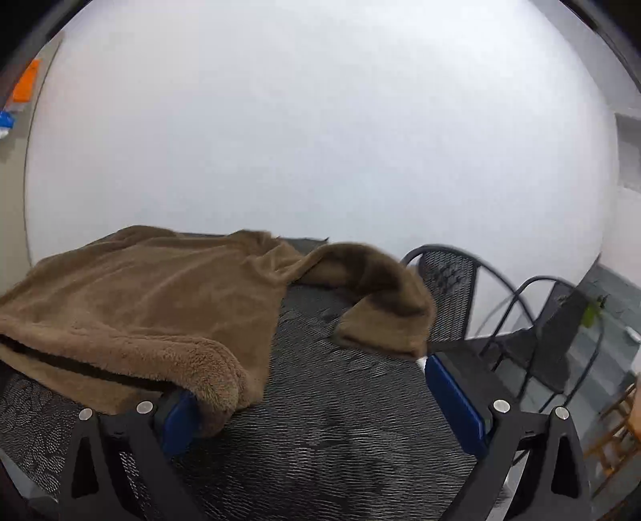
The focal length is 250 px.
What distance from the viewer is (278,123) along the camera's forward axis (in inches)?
24.10

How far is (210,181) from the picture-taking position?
2.126ft

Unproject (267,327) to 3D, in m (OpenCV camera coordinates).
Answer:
(-0.062, 0.056, 0.263)

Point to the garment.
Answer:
[140, 305]

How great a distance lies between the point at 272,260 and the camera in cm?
40.1

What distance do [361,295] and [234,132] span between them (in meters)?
0.60

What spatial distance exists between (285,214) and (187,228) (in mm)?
320

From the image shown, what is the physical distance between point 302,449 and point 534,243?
1.26 m

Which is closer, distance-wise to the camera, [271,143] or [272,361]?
[272,361]

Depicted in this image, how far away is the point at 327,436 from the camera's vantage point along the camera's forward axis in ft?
0.48

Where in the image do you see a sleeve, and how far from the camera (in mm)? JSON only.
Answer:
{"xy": [377, 301], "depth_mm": 312}

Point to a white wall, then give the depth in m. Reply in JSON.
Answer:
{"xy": [321, 140], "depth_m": 0.646}

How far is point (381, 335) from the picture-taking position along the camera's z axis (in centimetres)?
25.5

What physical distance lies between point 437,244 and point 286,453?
0.83 m

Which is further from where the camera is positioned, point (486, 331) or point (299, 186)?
point (486, 331)

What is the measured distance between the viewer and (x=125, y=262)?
32.2 centimetres

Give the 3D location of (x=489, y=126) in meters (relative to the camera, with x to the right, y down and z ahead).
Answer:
(0.617, -0.561, 0.645)

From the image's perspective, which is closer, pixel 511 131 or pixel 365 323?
pixel 365 323

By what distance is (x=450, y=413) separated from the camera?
0.08 meters

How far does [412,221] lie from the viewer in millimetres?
767
